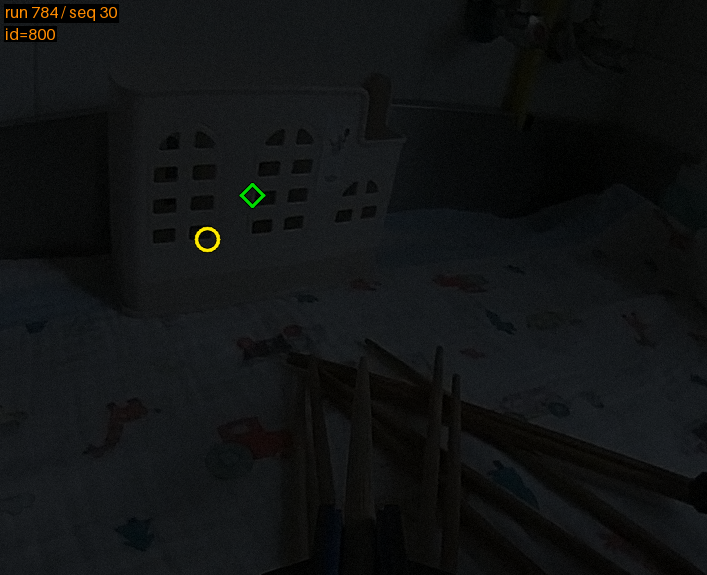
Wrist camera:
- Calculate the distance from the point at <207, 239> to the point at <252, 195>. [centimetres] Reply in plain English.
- They're about 3.8 cm apart.
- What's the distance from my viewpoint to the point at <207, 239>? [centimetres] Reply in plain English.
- Approximately 34.2 cm.
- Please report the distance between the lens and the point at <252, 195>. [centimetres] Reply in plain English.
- Roughly 34.1 cm from the viewpoint.
